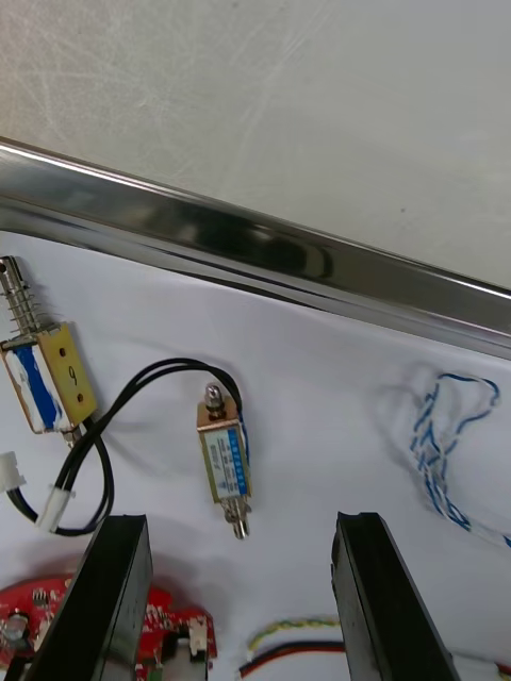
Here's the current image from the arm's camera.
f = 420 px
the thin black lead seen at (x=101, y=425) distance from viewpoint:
14 centimeters
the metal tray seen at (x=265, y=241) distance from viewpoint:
10 centimeters
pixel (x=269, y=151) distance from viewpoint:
12 centimeters
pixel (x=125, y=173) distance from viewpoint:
9 centimeters
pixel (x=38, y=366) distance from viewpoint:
12 centimeters
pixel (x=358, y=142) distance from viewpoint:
12 centimeters
